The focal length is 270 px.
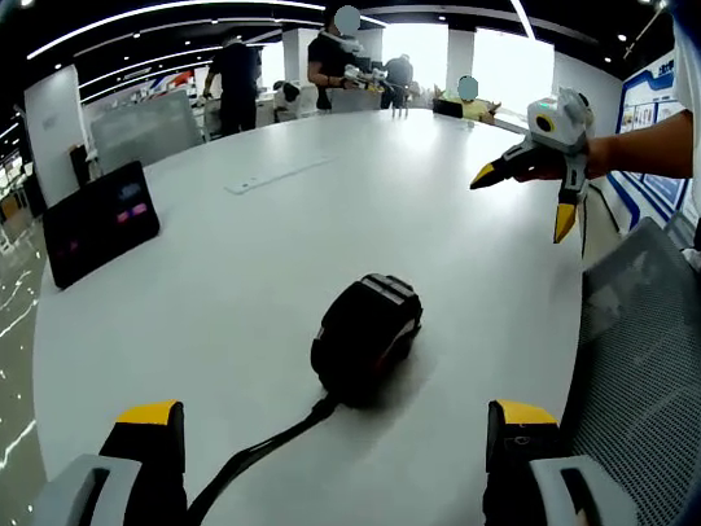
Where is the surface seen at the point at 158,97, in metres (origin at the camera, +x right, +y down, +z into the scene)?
(-0.836, -0.750, 0.826)

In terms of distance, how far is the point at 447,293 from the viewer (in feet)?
0.976

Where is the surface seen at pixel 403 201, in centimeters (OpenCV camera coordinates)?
(9.5, -11.1, 47.7)

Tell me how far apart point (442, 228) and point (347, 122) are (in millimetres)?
945

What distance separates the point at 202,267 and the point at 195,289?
0.042 m

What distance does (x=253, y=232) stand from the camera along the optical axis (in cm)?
38.6

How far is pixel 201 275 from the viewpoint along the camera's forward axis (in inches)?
12.25

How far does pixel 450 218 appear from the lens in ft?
1.431

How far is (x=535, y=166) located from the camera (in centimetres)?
30.0

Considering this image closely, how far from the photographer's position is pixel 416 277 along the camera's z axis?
0.317m

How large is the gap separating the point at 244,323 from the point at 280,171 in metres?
0.436

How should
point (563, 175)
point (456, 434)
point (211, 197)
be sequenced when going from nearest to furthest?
point (456, 434), point (563, 175), point (211, 197)

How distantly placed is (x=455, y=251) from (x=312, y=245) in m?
0.195

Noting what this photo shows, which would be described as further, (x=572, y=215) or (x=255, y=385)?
(x=572, y=215)

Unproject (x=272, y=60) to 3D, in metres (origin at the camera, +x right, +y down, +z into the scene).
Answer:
(-1.755, -4.742, 4.908)

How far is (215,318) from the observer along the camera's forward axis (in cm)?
26.0

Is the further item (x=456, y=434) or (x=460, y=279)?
(x=460, y=279)

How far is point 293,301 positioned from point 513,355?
0.237 m

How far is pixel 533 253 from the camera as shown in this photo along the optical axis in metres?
0.370

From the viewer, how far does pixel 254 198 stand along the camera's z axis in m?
0.479

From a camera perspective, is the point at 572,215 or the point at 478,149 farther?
the point at 478,149

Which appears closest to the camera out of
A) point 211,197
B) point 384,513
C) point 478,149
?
point 384,513

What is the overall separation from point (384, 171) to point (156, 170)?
2.425ft
